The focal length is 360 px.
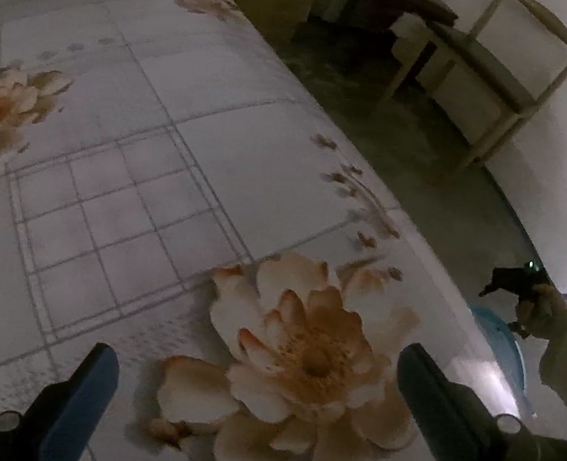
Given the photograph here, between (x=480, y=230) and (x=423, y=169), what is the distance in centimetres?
28.7

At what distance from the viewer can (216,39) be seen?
26.7 cm

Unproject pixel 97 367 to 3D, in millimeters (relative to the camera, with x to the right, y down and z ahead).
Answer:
(-50, 37, 83)

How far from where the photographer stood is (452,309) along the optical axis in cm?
19.7

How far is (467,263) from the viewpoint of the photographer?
97.9 cm

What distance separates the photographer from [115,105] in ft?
0.622

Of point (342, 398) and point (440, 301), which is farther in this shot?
point (440, 301)

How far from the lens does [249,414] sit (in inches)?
5.04

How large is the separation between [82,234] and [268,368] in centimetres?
10.1

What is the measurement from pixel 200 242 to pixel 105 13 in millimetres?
247

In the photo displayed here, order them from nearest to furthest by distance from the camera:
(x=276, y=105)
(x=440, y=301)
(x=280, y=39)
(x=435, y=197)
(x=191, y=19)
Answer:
(x=440, y=301), (x=276, y=105), (x=191, y=19), (x=435, y=197), (x=280, y=39)

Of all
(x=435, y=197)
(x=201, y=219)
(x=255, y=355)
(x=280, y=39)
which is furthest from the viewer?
(x=280, y=39)

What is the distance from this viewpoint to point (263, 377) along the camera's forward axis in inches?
5.44

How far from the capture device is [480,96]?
1.232 metres

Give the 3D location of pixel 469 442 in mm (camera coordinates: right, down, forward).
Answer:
(42, 45, 61)

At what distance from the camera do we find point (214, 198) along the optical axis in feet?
0.581

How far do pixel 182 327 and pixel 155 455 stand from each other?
0.174 feet

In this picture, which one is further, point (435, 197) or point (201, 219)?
point (435, 197)

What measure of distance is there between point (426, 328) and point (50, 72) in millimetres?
285

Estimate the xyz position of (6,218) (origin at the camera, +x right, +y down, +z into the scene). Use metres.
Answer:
(-0.128, -0.008, 0.131)

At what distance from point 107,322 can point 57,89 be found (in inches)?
6.21

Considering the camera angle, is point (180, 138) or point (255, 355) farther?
point (180, 138)

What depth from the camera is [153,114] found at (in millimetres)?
195
